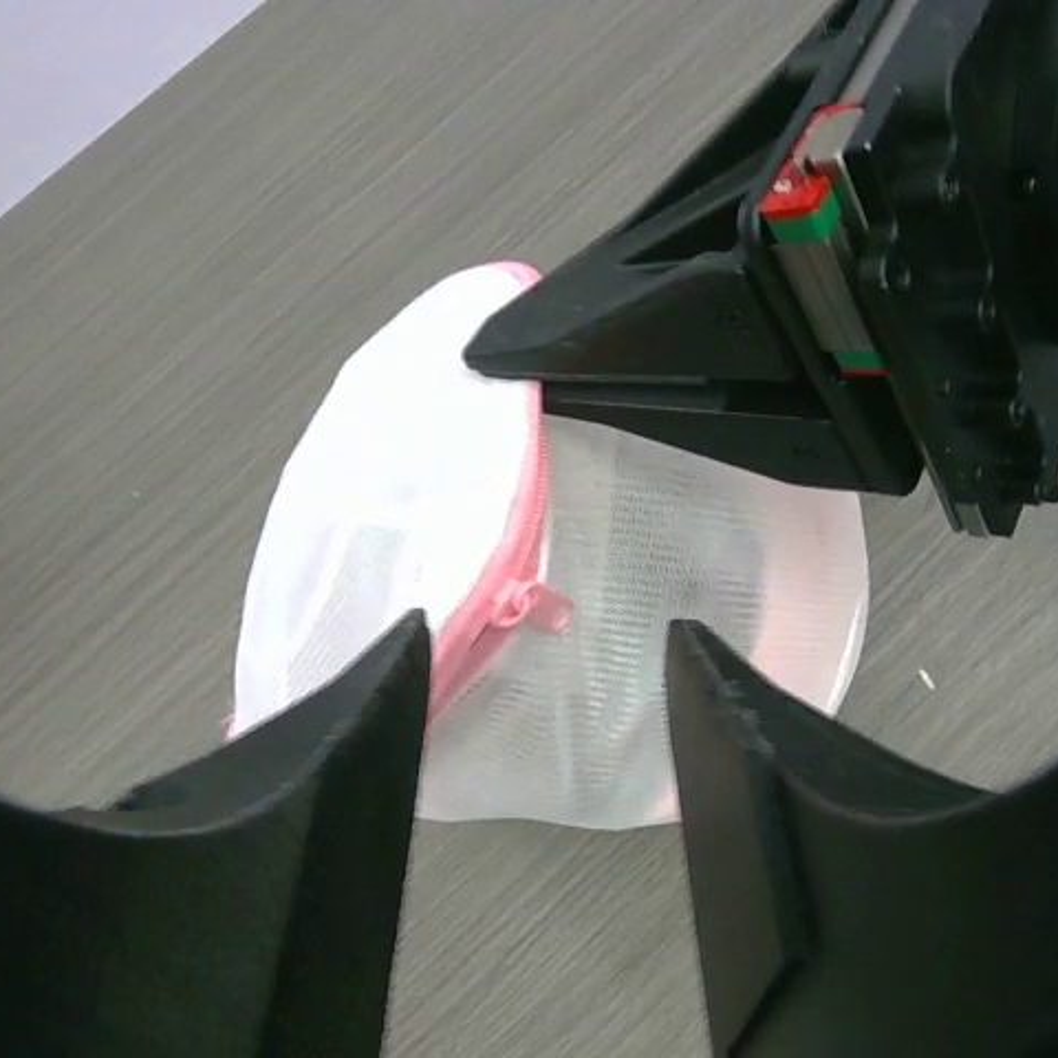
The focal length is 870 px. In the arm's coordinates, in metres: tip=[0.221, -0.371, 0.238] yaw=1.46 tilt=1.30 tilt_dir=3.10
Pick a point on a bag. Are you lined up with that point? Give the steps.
Bag: at (580, 527)
Spot straight below the gripper: (691, 794)
Error right in the image ≈ -0.003 m
Error up in the image ≈ 0.034 m
Image right, in the arm's axes = (cos(yaw), sin(yaw)) = (cos(1.46), sin(1.46)) = (0.111, 0.994)
Image up, in the arm's axes = (-sin(yaw), cos(yaw)) = (-0.994, 0.111)
Move = error right · image right + error up · image up = -0.003 · (0.111, 0.994) + 0.034 · (-0.994, 0.111) = (-0.034, 0.001) m
Target = tip + move = (0.221, -0.371) + (-0.034, 0.001) = (0.187, -0.370) m
Distance to move = √((-0.034)² + 0.001²) = 0.034 m
Lined up (within 0.02 m)? 0.034 ≥ 0.02, so no
